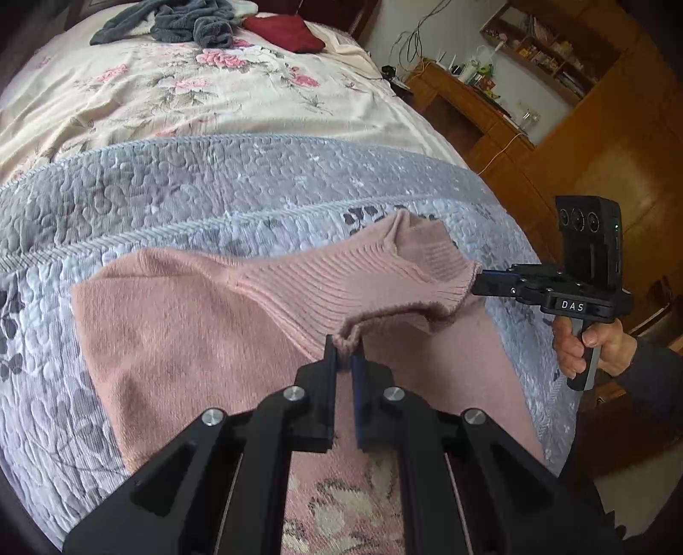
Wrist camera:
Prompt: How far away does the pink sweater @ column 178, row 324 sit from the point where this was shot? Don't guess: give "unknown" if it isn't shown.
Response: 181 mm

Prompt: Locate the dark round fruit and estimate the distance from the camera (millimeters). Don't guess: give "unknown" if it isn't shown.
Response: unknown

